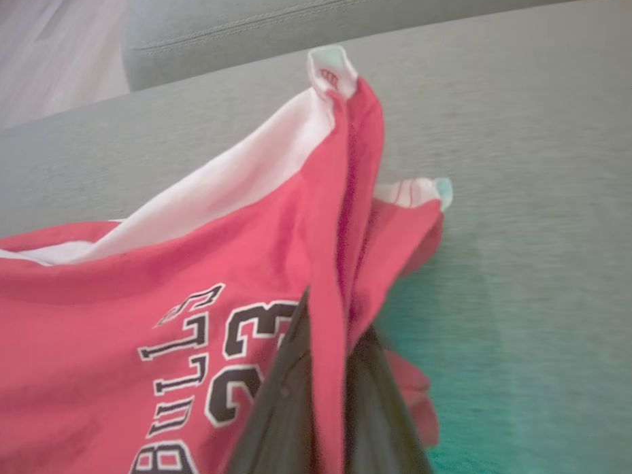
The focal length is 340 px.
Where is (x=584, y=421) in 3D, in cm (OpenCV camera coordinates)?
(8.6, 5.9, 9.8)

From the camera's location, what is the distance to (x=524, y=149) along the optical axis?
15.3cm

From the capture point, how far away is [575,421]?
0.324ft

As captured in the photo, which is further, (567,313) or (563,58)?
(563,58)

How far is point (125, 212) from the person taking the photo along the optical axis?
194 mm

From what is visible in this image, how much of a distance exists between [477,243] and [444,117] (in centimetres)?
7.5

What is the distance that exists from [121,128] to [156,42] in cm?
20.6

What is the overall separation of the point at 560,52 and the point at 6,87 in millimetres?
1812

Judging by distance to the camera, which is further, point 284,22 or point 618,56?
point 284,22

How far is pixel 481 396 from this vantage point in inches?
4.28

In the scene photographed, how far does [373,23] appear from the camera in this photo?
343mm

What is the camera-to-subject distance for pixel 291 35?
361 millimetres

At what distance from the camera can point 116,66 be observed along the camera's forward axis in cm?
112.0

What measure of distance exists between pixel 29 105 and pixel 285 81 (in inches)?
55.57

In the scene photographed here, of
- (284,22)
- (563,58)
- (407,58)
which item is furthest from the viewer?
(284,22)

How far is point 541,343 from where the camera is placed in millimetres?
112

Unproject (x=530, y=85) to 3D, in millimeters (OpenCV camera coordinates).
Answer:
(111, -79, 174)
